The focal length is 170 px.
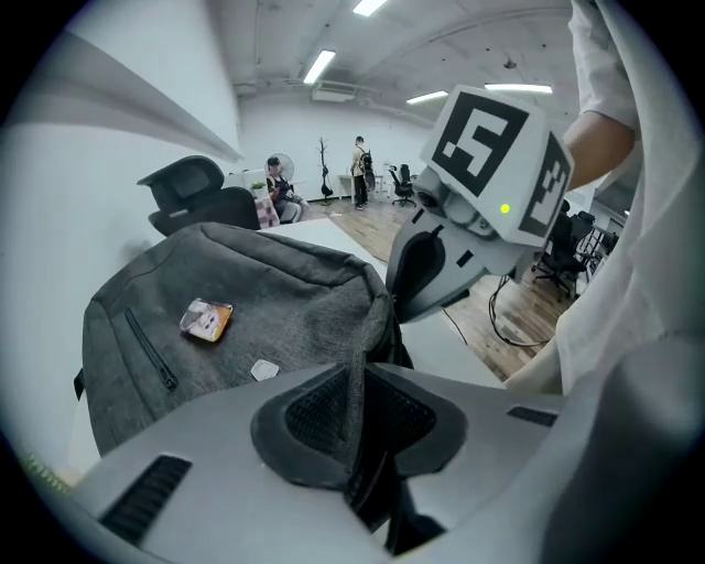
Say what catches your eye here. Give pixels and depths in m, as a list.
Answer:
- orange tag (205, 321): 0.146 m

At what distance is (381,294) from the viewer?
147 millimetres

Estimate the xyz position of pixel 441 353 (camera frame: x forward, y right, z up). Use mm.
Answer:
(165, 99, -80)

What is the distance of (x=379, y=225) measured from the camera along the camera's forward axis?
2.800m

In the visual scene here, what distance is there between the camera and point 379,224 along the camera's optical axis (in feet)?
9.277

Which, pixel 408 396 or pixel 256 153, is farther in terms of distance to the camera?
pixel 256 153

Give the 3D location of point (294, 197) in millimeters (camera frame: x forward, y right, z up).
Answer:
(2023, -778, 1129)

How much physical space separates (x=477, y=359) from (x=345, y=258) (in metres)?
0.193

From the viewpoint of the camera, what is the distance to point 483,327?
106.4cm

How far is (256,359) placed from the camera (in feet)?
0.435

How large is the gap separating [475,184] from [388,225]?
115.69 inches

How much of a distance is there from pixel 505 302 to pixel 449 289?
5.934 feet

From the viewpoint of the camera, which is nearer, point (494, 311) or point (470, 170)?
point (470, 170)

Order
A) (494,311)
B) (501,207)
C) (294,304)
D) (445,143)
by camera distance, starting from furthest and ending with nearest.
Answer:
1. (494,311)
2. (294,304)
3. (445,143)
4. (501,207)

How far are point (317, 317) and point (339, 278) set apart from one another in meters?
0.051

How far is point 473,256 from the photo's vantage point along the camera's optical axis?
0.336ft

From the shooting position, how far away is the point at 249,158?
285.5 cm

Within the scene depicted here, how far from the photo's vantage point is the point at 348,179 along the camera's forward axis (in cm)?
421.9
